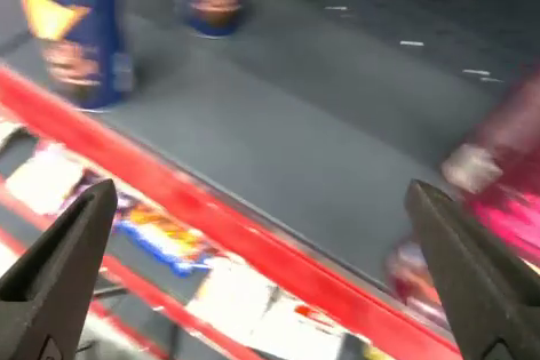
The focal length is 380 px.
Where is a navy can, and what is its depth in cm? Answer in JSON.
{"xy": [214, 16], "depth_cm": 37.9}
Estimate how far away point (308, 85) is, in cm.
37.6
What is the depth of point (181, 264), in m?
0.68
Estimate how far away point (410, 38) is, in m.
0.42
